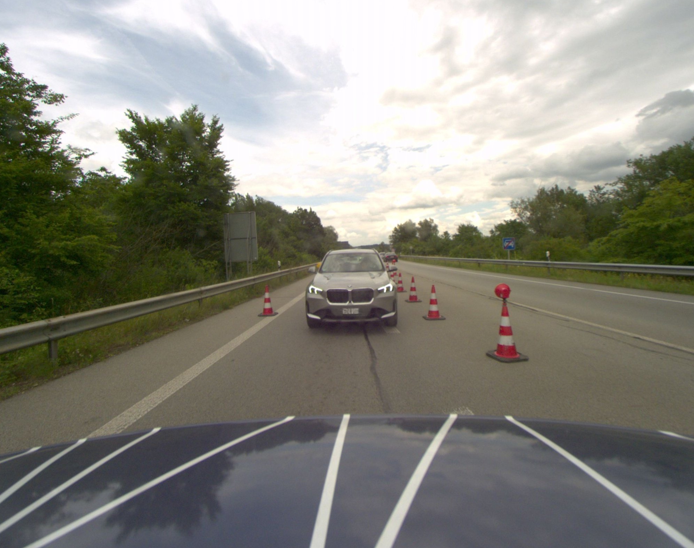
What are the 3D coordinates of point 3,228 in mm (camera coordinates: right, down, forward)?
(-7189, -968, 6571)

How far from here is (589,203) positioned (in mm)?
59733

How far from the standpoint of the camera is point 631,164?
212 ft

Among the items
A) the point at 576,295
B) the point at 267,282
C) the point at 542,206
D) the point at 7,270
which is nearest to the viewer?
the point at 7,270

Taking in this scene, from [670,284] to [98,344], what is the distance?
17147 mm

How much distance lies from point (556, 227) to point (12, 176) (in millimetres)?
50019

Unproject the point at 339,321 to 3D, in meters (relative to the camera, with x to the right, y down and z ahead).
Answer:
(-0.14, 0.84, 5.71)

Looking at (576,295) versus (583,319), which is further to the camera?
(576,295)

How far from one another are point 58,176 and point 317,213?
44718mm

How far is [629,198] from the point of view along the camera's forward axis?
5145cm

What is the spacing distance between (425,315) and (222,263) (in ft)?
41.8

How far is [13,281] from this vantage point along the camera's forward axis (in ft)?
19.5

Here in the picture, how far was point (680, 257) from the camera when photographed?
43.7ft

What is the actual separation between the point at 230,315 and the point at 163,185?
7.93m

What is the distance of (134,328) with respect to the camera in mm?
6548

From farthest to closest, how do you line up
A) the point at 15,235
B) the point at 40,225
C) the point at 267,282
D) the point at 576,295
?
1. the point at 267,282
2. the point at 576,295
3. the point at 15,235
4. the point at 40,225

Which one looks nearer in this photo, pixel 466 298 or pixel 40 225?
pixel 40 225

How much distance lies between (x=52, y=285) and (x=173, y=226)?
8.19 metres

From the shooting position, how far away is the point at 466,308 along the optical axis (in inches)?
352

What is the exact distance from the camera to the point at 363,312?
5.64m

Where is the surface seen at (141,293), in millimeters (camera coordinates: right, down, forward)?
(-6518, 594, 10089)

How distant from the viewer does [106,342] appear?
18.2ft
